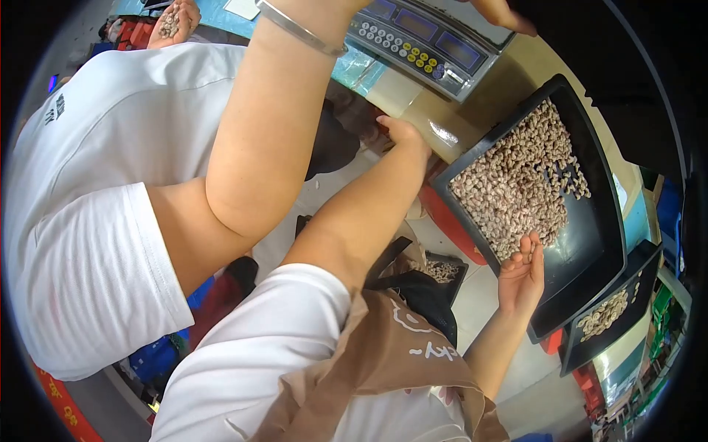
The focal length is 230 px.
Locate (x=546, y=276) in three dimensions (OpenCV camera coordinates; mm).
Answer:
(433, 105, 360)

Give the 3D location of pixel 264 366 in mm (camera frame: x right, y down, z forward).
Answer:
(-54, 85, 114)

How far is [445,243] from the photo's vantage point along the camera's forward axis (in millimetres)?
1117

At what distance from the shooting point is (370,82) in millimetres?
346

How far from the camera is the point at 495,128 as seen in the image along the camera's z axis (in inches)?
9.79

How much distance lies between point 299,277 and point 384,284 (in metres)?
0.230

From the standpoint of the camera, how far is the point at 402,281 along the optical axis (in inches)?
14.99

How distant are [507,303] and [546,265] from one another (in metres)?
0.219

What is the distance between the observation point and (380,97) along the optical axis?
1.153 feet

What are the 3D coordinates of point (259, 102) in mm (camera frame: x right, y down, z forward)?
(-46, -63, 93)

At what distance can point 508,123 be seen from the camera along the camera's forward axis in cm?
23.8

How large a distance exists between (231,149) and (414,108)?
1.092 feet

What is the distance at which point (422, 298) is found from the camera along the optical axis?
368mm

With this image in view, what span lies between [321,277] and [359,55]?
1.263 ft

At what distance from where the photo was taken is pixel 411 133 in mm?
325

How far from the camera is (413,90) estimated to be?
33.1 centimetres

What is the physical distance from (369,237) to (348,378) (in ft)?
0.467
